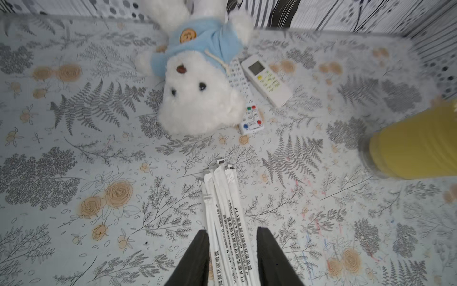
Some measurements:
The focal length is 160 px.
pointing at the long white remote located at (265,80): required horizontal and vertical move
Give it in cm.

right: 7.7 centimeters, up: 4.3 centimeters

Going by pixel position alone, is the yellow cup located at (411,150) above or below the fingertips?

above

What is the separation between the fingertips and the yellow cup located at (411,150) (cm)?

approx. 35.8 centimeters

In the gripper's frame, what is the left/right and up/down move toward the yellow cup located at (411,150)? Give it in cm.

right: 30.8 centimeters, down: 4.5 centimeters

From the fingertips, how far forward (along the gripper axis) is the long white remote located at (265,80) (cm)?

approx. 31.9 centimeters

